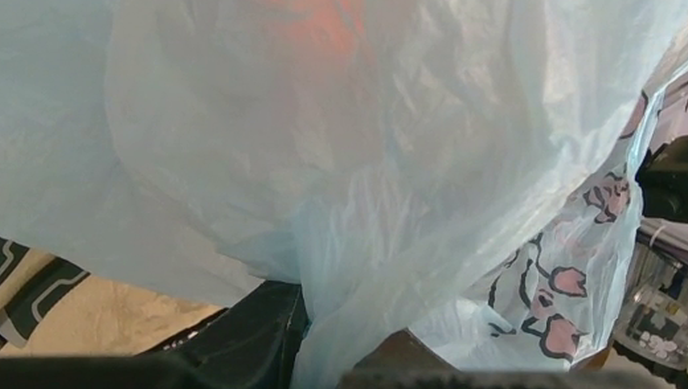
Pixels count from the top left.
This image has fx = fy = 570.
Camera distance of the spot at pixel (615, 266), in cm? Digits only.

23

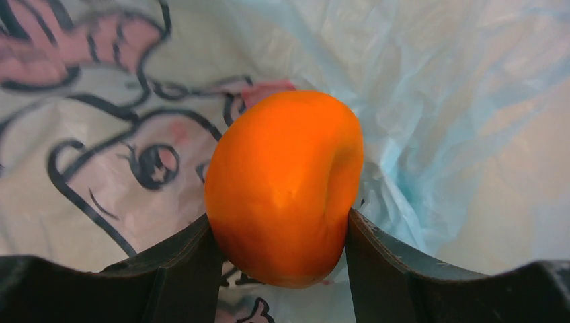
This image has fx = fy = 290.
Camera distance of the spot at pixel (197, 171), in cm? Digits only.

16

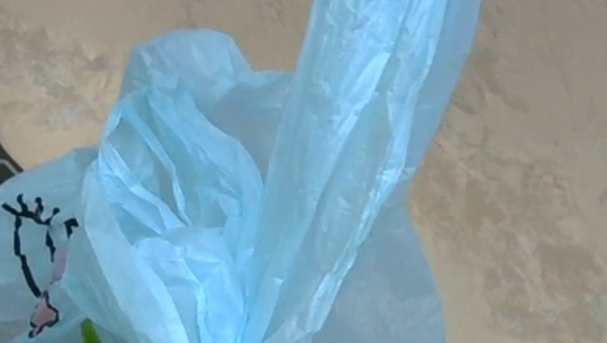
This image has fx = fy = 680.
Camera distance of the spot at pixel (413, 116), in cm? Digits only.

11

